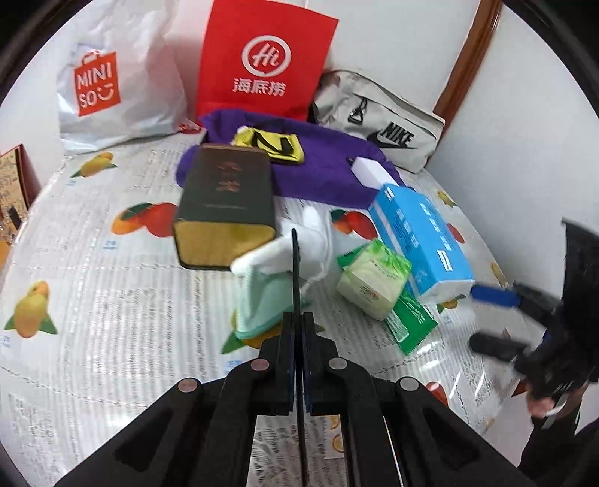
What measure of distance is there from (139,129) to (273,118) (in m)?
0.247

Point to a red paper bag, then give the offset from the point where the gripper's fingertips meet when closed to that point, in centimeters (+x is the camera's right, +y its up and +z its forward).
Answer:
(262, 64), offset (-5.8, 38.0, 16.2)

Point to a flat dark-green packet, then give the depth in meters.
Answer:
[410,322], 0.206 meters

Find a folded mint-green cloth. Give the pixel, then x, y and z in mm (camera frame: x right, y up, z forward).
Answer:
(262, 304), at (-26, -34, 178)

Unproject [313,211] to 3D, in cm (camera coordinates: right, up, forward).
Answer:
(1.7, 4.9, 22.4)

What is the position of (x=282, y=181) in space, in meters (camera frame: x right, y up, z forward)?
(-0.017, 0.096, 0.271)

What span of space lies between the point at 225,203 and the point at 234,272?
0.195 feet

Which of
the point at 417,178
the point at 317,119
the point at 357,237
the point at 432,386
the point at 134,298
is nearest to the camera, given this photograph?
the point at 134,298

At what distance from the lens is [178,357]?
14.4cm

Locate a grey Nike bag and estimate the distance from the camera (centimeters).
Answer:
(378,120), 39.8 centimeters

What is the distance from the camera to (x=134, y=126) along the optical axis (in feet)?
0.828

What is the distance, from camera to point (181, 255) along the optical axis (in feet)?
0.584

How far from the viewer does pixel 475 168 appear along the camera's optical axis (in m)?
0.519

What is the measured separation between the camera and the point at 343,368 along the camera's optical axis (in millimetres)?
74

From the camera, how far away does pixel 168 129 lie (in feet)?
1.000

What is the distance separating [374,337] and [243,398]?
16.9cm

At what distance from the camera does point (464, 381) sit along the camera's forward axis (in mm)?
190

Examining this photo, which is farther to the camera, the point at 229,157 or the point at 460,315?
the point at 460,315

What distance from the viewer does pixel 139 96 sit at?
0.212 m

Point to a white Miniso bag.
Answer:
[112,94]

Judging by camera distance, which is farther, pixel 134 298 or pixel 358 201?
pixel 358 201

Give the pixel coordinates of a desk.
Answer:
(94,300)

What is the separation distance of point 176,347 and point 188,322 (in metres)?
0.023
